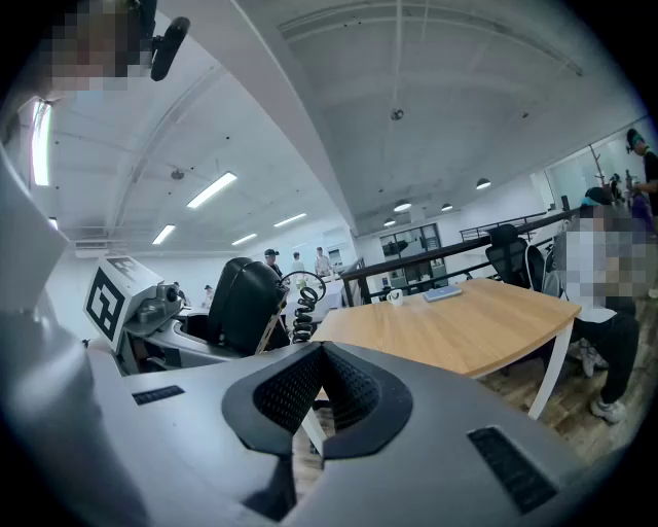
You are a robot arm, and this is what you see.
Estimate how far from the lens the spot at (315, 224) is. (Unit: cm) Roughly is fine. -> 566
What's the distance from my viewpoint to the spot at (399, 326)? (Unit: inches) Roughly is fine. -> 26
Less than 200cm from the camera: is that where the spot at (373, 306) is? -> Yes
